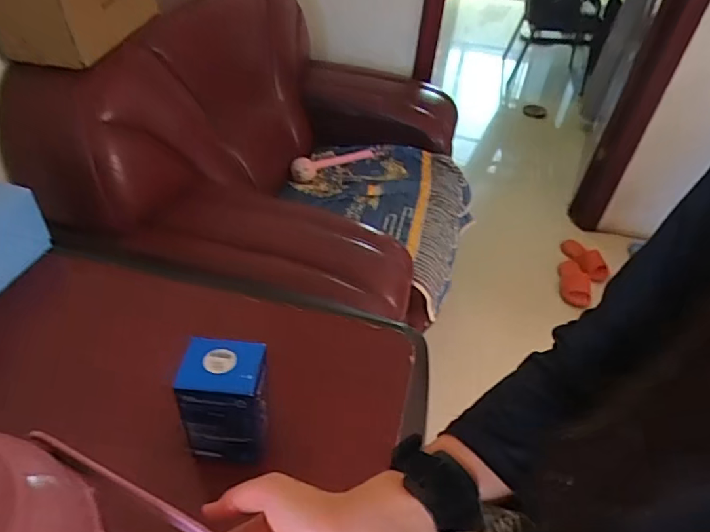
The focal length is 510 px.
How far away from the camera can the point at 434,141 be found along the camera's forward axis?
1852mm

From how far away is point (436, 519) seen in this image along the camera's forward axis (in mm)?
297

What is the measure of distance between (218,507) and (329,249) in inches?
34.69

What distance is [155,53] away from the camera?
46.67 inches

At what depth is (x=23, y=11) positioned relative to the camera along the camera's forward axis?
0.992 meters

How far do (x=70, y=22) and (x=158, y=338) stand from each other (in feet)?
2.266

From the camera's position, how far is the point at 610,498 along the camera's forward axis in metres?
0.221

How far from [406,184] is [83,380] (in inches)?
48.79

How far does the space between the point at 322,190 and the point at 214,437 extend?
1223 mm

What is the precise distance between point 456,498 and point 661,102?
2160mm

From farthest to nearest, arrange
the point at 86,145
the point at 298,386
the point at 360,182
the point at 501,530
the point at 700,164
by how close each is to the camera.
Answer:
the point at 700,164 > the point at 360,182 > the point at 86,145 > the point at 298,386 > the point at 501,530

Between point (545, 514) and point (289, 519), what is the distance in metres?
0.146

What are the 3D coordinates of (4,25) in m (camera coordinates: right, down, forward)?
(-0.681, -0.465, 1.014)

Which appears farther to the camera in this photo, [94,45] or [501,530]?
[94,45]

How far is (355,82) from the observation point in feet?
6.268

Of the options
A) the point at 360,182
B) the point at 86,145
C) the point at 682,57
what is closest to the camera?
the point at 86,145

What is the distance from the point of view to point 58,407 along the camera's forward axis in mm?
703

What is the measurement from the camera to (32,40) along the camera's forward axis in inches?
40.89

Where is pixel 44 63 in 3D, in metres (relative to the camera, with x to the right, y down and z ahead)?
(-0.642, -0.416, 1.076)

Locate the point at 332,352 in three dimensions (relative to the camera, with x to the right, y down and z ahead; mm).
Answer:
(-34, 131, 756)

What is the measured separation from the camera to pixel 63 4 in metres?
0.983

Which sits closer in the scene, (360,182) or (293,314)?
(293,314)

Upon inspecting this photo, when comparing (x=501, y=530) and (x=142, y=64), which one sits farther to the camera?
(x=142, y=64)
